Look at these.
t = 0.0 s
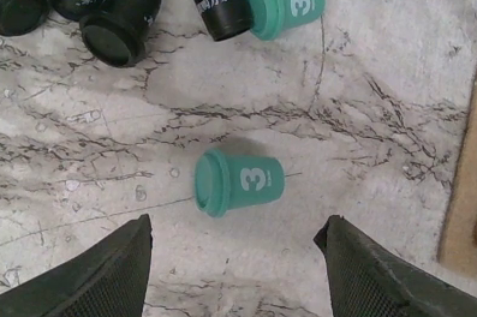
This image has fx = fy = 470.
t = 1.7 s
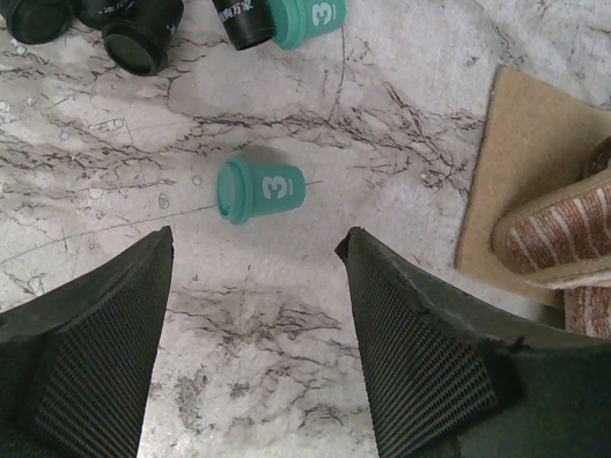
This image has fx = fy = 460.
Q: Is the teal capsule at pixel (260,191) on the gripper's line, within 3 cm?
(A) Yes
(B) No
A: (B)
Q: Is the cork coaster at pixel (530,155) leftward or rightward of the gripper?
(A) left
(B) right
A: (B)
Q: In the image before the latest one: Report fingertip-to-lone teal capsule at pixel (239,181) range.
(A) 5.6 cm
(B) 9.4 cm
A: (B)
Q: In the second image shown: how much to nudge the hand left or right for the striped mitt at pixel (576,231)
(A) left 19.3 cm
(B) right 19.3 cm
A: (B)
